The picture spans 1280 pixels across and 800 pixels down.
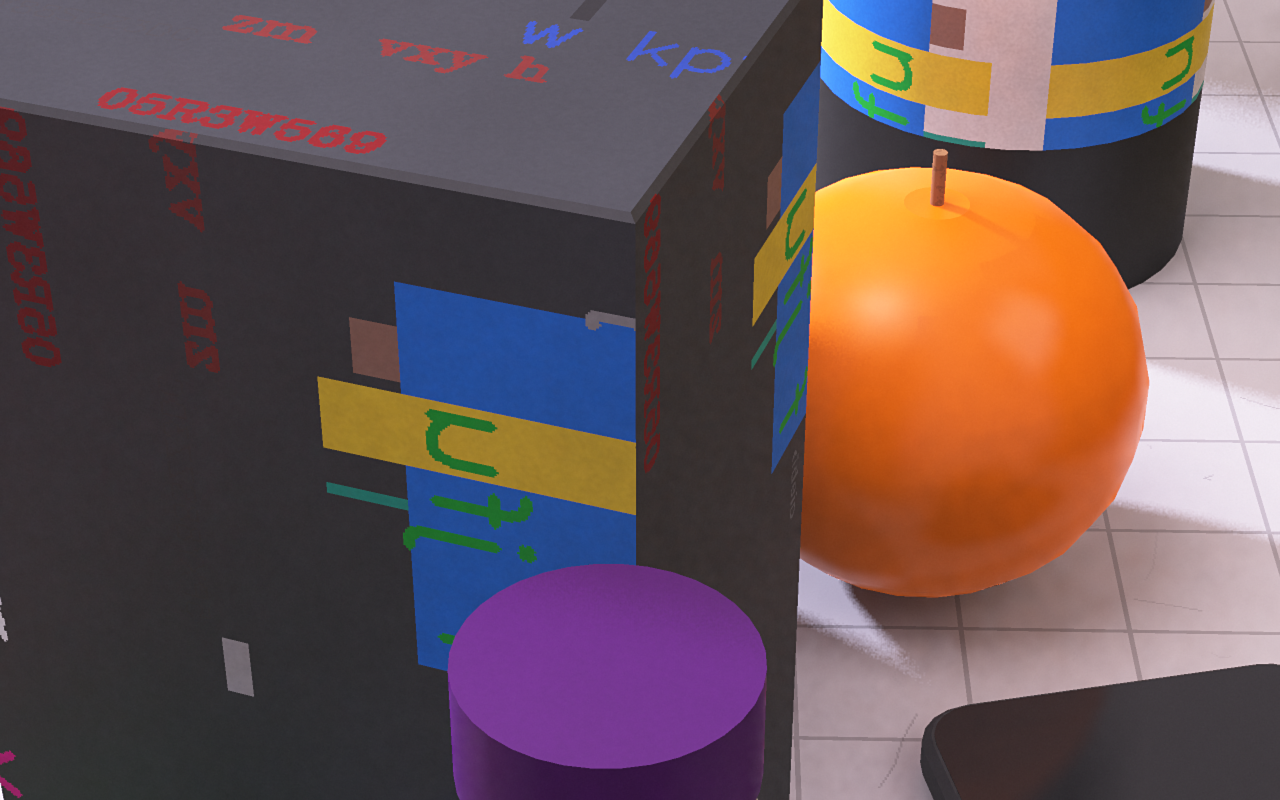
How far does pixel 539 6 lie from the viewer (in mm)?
300

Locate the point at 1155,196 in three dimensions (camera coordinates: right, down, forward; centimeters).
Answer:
(11.4, -4.5, 56.4)

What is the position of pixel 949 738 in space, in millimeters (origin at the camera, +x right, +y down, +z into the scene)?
(53, 58, 435)

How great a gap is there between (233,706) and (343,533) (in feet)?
0.118

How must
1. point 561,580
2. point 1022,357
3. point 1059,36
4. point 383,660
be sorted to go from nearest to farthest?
point 561,580
point 383,660
point 1022,357
point 1059,36

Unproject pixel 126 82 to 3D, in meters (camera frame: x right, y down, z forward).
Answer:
(-0.057, -0.035, 0.284)

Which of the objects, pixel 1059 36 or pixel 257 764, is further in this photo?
pixel 1059 36

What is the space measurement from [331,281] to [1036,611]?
0.766ft

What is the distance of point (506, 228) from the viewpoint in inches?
10.42

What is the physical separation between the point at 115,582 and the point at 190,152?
6.5 centimetres

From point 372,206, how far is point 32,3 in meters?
0.060

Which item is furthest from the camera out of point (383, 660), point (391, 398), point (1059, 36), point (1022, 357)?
point (1059, 36)

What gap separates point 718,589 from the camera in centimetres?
32.0

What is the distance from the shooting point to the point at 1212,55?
67.2 cm

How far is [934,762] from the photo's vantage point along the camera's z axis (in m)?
0.432

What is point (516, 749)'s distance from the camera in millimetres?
230

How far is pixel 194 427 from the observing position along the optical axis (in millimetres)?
296

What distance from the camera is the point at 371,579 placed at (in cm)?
29.9

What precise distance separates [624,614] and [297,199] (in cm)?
6.1

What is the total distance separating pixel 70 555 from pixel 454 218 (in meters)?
0.080

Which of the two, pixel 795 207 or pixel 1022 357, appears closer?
pixel 795 207

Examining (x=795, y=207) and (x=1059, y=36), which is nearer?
(x=795, y=207)

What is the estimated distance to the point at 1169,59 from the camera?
1.785 feet
